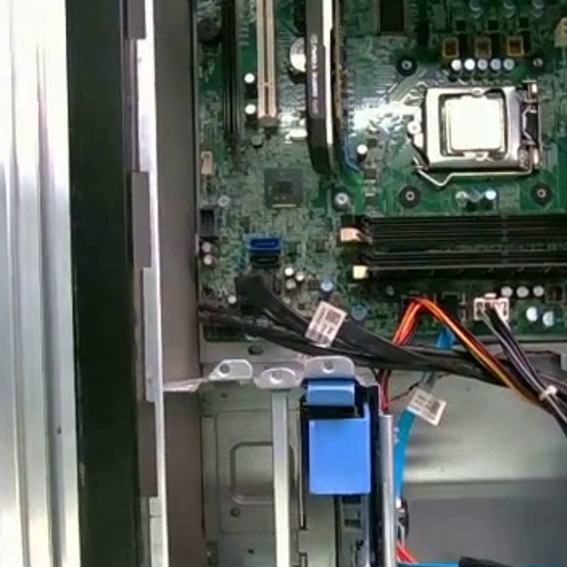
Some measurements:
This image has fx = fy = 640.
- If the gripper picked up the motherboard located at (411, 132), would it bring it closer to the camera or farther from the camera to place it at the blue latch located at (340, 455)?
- Closer
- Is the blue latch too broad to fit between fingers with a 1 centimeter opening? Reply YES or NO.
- YES
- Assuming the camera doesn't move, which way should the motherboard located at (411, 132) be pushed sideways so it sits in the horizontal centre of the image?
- Left
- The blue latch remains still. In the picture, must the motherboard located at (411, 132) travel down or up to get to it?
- Down
